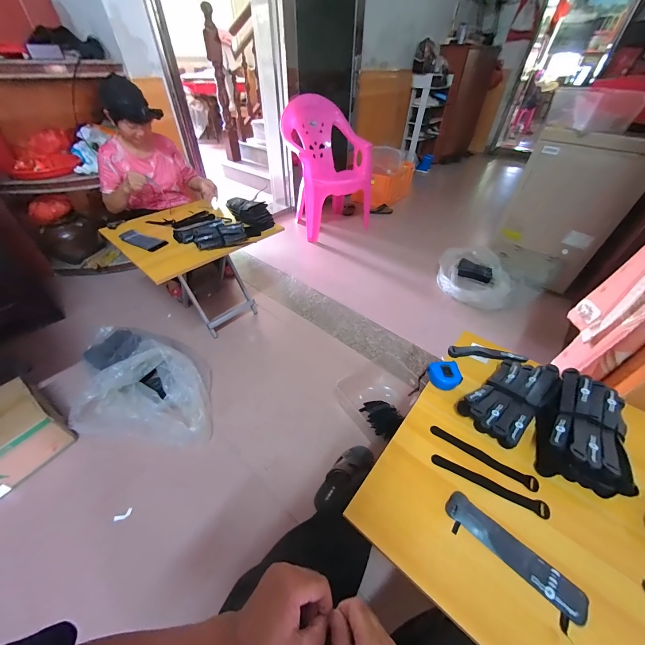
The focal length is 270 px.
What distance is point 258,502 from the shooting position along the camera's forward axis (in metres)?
0.948

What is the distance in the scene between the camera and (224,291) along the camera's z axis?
5.723ft

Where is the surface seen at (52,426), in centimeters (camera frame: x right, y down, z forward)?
(-93.4, 36.1, 94.8)

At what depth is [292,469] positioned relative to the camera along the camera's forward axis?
1.018 m

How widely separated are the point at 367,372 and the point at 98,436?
111.5 cm

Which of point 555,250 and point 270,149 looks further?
point 270,149

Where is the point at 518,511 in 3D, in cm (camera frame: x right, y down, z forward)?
(34.5, 33.3, 48.1)

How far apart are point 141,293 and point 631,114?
2.924m

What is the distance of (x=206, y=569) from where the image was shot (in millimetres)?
843

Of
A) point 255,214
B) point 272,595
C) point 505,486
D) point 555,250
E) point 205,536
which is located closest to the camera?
point 272,595

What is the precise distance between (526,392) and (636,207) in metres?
1.511

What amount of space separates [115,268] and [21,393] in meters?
1.157

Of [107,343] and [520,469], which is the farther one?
[107,343]

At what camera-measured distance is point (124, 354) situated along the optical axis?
3.975ft

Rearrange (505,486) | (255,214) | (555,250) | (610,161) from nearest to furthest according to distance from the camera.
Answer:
(505,486), (255,214), (610,161), (555,250)

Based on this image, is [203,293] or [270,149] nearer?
[203,293]

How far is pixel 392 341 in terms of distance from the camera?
144.1cm

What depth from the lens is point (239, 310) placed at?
1.502 metres

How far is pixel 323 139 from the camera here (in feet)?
7.119

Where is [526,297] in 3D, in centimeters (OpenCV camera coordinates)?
(133.4, -16.1, 178.9)

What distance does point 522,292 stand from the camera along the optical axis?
1.791 meters

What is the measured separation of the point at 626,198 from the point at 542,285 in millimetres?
556

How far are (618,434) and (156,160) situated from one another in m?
1.950
